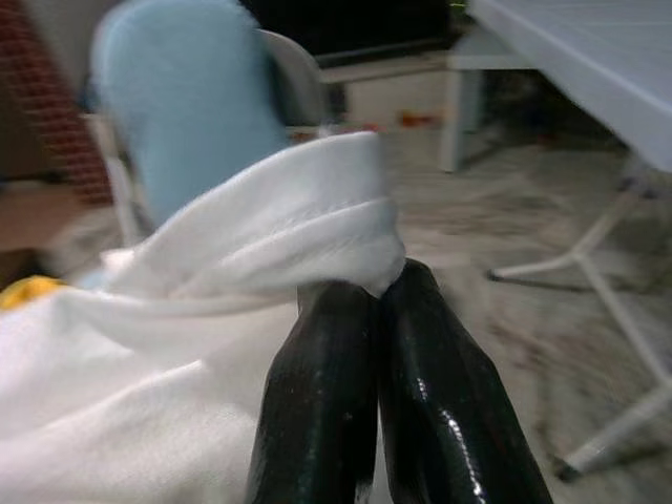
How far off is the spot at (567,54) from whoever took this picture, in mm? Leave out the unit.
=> 492
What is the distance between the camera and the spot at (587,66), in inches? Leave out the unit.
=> 17.4
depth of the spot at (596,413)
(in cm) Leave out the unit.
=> 87.3
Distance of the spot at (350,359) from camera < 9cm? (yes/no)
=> yes
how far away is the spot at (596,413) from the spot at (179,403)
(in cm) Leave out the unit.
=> 100.2
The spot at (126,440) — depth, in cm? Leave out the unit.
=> 9.5
